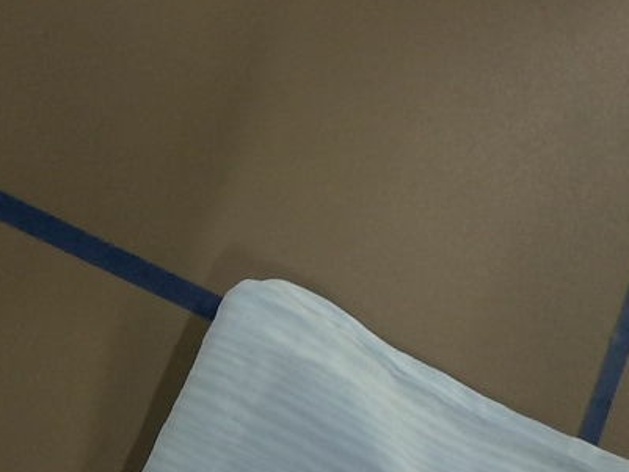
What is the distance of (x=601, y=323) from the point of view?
307 mm

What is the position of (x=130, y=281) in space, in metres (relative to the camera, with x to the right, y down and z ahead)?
(-0.068, 0.017, 0.265)

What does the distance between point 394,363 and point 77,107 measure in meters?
0.153

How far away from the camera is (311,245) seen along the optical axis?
282 mm

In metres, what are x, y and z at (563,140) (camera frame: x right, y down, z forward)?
(0.104, -0.039, 0.315)

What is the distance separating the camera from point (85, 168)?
0.878ft

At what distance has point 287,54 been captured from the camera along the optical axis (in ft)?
0.963

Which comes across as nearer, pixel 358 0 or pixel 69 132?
pixel 69 132

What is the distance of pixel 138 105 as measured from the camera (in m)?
0.276

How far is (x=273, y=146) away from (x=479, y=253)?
0.304ft

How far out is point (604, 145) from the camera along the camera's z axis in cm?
32.0

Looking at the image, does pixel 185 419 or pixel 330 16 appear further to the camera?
pixel 330 16

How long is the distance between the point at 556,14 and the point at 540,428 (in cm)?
17.4

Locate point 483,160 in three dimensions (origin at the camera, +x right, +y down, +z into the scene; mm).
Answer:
(69, -30, 305)

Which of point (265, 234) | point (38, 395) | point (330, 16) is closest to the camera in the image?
point (38, 395)

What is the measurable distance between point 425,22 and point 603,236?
115 mm

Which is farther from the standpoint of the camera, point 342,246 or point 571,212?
point 571,212

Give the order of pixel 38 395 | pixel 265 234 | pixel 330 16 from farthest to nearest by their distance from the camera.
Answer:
pixel 330 16
pixel 265 234
pixel 38 395

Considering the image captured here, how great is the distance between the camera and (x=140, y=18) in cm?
28.2

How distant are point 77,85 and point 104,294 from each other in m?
0.079

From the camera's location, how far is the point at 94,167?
0.269m

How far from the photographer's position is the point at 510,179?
0.306 m

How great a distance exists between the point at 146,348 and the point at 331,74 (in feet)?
0.426
